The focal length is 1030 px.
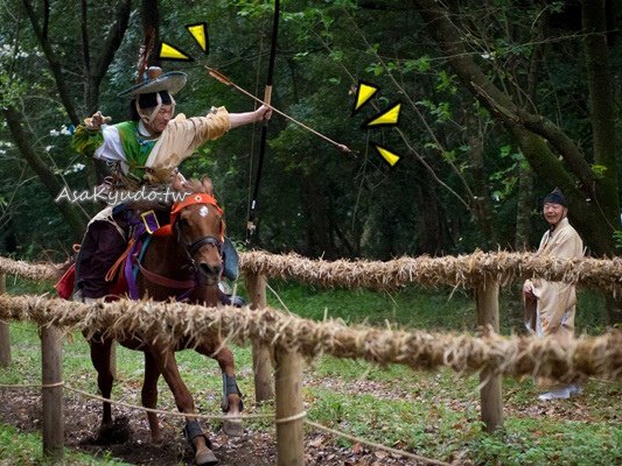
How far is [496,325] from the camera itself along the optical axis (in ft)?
25.5

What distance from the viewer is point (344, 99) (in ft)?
66.0

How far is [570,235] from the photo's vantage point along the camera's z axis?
10233 millimetres

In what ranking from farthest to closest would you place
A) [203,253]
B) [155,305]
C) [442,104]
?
[442,104]
[203,253]
[155,305]

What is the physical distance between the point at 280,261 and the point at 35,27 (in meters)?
12.3

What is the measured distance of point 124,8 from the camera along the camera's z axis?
20.0m

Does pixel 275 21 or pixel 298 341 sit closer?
pixel 298 341

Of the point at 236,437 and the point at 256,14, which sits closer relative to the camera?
the point at 236,437

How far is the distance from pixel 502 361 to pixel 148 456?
465 centimetres

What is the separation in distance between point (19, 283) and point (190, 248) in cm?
1471

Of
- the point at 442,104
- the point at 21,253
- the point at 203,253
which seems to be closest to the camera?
the point at 203,253

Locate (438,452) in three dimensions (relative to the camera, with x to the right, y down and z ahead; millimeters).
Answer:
(893, 1545, 7223)

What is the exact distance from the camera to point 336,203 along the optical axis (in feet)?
88.9

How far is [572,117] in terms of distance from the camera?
1672 centimetres

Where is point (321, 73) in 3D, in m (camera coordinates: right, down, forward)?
(0.20, -2.97, 19.13)

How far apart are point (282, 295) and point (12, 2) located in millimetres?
9352

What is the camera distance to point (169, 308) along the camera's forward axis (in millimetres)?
6290

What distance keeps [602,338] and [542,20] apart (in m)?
10.4

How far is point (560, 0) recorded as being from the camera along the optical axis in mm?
12973

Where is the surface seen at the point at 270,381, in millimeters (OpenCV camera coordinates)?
(-377, 1374, 9482)

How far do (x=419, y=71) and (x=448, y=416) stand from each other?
24.3ft

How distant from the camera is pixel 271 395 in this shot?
942cm

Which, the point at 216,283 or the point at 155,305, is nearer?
the point at 155,305
